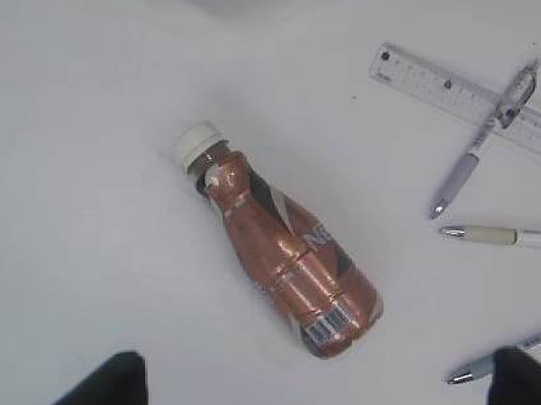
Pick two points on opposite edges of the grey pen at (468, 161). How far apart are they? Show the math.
Real size ≈ 14.5 cm
Opposite edges: (430, 215), (539, 64)
Size in pixels = √((539 − 430)² + (215 − 64)²) = 186 px
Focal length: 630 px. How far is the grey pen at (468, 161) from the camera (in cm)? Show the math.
Distance from the camera = focal length × real size ÷ size in pixels = 630 × 14.5 ÷ 186 = 49.1 cm
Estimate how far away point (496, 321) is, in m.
0.454
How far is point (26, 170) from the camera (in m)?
0.409
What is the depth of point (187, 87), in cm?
43.3
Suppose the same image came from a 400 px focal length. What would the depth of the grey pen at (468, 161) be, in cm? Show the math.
Distance from the camera = focal length × real size ÷ size in pixels = 400 × 14.5 ÷ 186 = 31.2 cm
